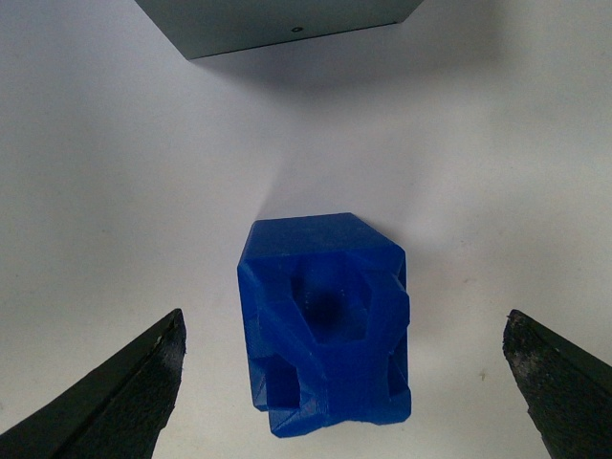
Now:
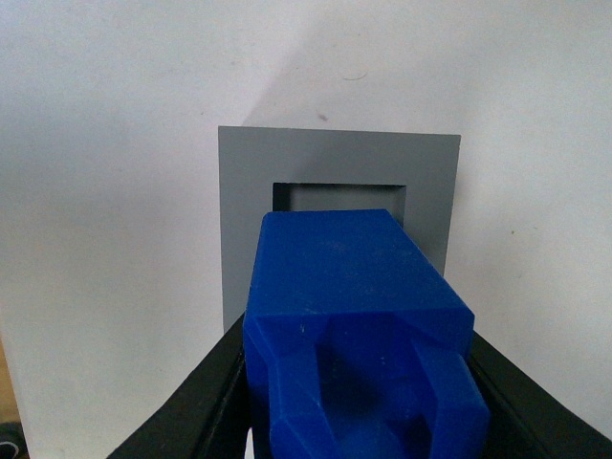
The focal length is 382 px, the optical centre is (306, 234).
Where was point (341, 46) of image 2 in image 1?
out of view
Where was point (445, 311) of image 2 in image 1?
on the gripper
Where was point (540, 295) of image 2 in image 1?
out of view
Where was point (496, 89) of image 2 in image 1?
out of view
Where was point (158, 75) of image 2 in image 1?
out of view
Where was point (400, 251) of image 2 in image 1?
on the gripper
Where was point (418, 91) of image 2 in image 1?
out of view
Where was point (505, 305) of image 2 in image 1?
[585, 47]
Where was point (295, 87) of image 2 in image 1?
out of view
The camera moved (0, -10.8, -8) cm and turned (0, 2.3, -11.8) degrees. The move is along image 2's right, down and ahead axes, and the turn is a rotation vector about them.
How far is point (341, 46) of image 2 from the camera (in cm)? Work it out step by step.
Same point in image 1: out of view, so can't triangulate
Depth by eye: about 21.1 cm
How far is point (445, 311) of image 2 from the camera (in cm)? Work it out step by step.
Same point in image 1: it moves with the camera, so can't triangulate
Depth by eye: about 7.1 cm
